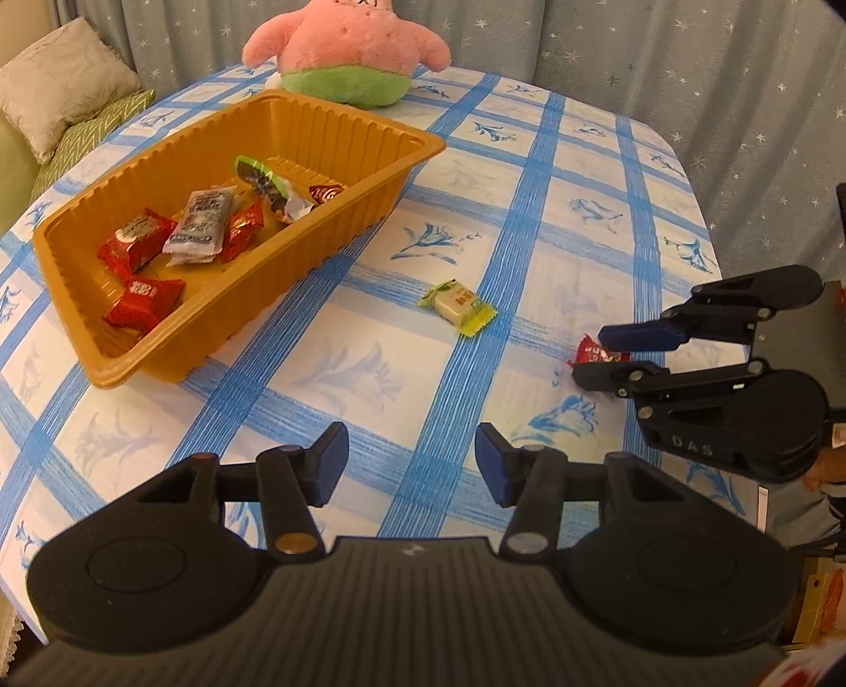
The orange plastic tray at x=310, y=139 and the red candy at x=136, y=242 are 0.181 m apart.
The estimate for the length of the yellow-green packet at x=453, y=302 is 0.042 m.
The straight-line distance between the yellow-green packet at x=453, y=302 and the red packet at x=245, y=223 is 0.159 m.
